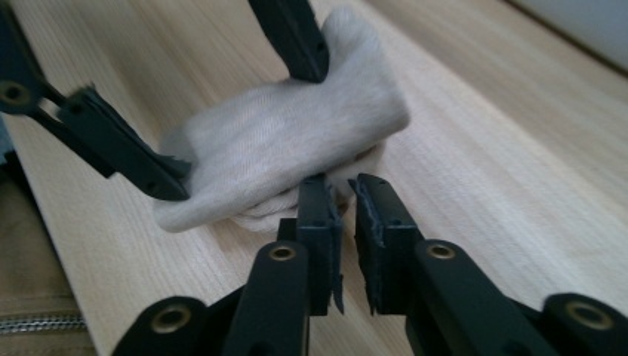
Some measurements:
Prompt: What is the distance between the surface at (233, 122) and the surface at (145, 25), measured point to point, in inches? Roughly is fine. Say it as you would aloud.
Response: four inches

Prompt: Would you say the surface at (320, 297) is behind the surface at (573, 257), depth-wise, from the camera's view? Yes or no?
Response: no

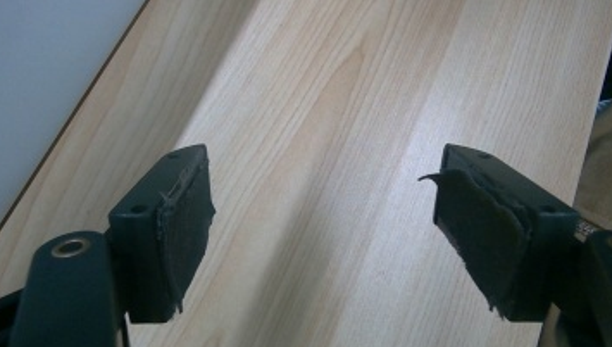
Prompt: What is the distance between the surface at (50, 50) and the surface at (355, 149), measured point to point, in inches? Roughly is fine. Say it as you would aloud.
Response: five inches

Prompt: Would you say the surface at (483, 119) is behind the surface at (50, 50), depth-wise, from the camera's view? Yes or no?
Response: yes

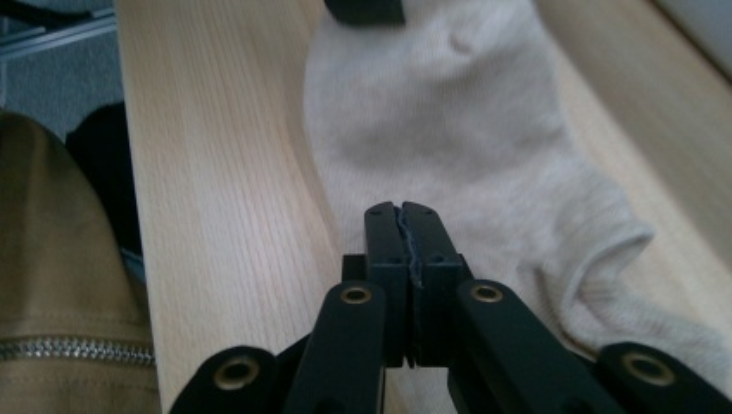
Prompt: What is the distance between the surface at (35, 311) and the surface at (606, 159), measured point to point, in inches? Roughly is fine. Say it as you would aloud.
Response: nine inches

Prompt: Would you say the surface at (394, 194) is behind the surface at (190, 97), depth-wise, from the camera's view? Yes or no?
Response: no

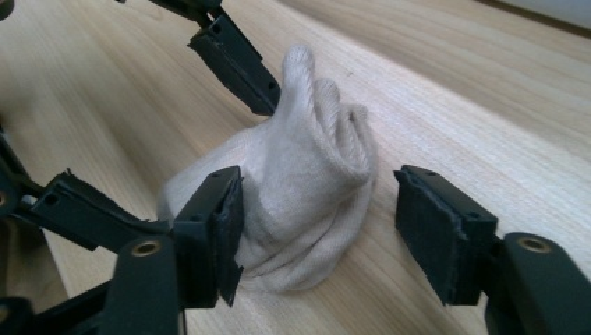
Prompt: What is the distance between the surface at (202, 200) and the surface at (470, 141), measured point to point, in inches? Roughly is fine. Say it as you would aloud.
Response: four inches

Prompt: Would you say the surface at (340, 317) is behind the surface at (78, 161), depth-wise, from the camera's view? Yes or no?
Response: no

